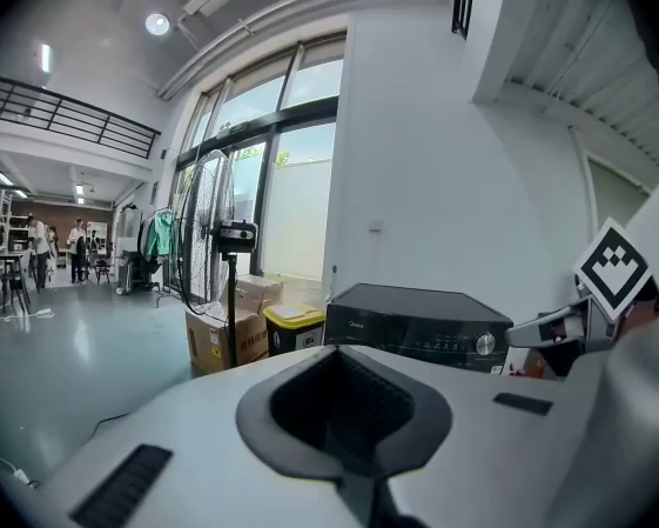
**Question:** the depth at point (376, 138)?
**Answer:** It's 1.153 m away.

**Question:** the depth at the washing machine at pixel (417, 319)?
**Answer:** It's 0.453 m away.

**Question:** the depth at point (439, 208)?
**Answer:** It's 1.042 m away.

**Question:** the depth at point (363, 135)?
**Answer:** It's 1.185 m away.

